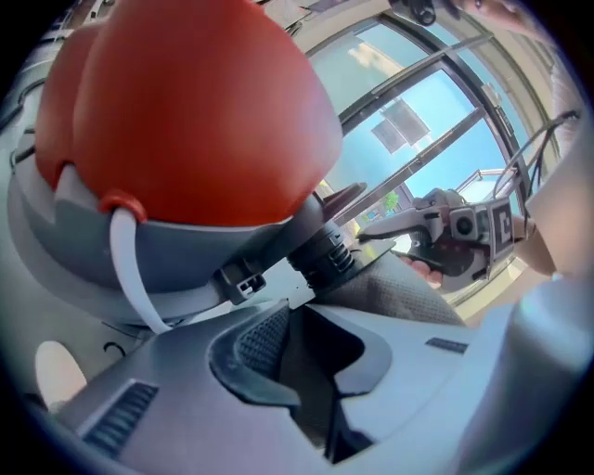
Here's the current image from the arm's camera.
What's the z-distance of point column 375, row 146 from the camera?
roughly 105.6 centimetres
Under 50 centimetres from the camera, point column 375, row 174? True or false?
false
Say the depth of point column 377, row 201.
roughly 117.5 centimetres
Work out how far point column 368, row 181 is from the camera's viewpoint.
roughly 117.7 centimetres
